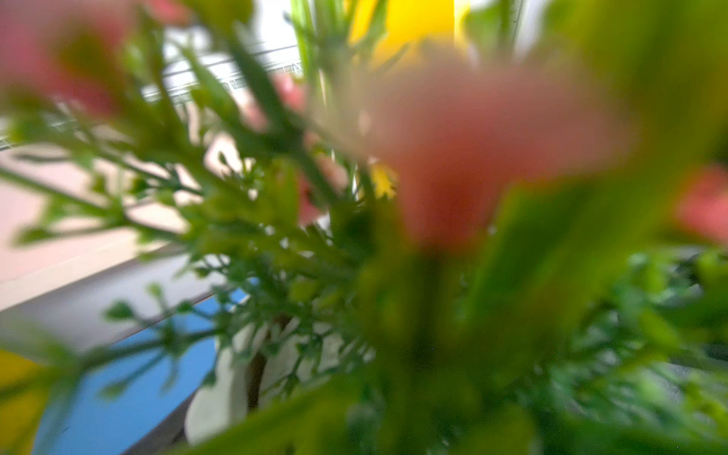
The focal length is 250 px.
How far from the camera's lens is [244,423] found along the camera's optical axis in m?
0.062

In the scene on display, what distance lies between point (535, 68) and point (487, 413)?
73mm

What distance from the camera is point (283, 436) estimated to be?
61 mm

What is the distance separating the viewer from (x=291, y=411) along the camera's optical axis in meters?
0.067

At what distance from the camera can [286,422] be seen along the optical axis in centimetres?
6.4

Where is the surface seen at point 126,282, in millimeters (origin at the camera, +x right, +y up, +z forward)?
(-478, -108, 507)

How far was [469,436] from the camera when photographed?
61 millimetres

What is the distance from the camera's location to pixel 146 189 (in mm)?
108

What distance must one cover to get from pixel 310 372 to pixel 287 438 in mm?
23

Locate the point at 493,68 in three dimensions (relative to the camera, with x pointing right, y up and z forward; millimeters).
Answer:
(20, 23, 41)

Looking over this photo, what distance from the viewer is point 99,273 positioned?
1.560 feet

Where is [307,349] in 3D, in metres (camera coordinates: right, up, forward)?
(-0.030, -0.058, 0.127)

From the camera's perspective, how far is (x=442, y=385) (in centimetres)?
6.4

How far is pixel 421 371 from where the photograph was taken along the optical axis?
6.5 cm
